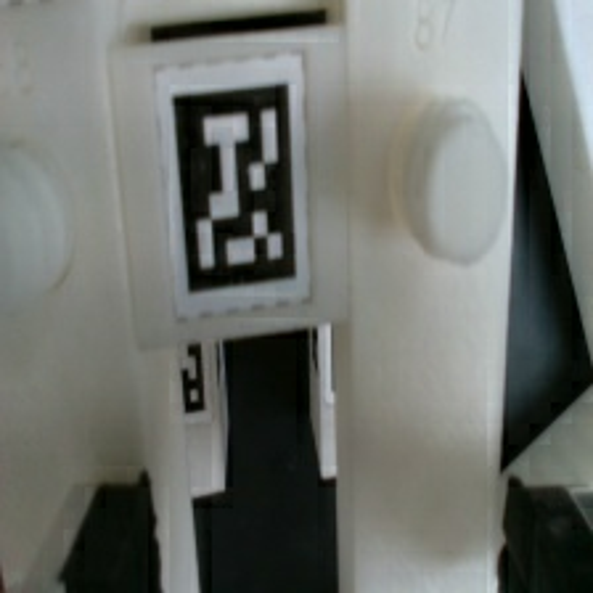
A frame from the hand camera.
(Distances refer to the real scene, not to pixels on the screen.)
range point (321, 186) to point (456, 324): 3.0 cm.
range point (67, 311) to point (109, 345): 0.7 cm.
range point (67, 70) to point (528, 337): 18.8 cm.
